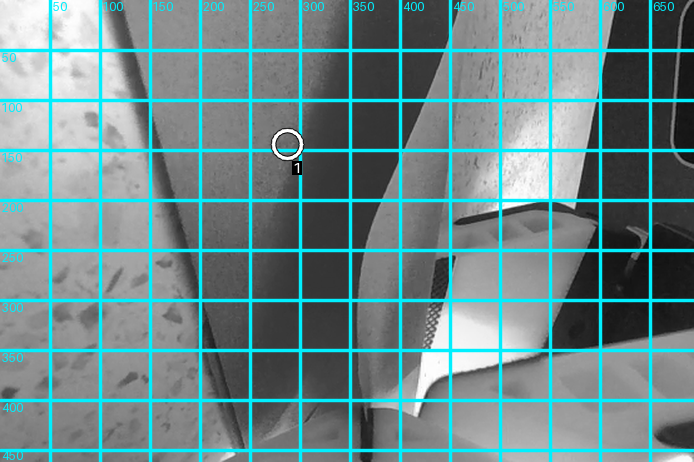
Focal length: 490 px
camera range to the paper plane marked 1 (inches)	3.2
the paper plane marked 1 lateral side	left
